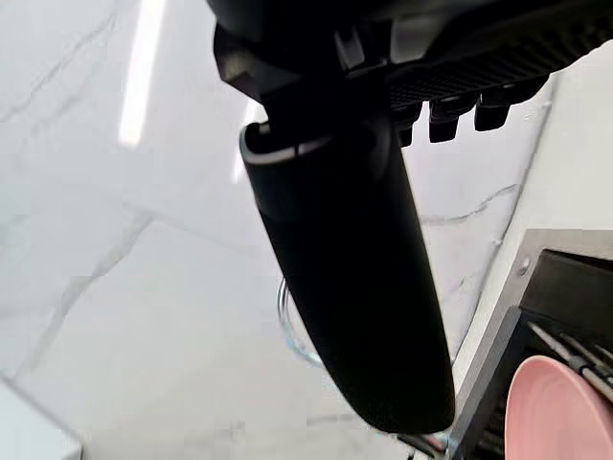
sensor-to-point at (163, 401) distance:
53.8 cm
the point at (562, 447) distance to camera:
24.0 cm
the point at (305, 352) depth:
52.9 cm
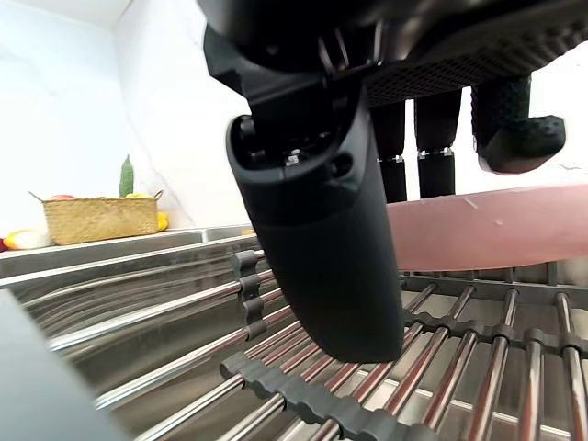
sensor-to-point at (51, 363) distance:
6.8 cm
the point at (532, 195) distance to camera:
8.8 cm
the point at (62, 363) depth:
7.1 cm
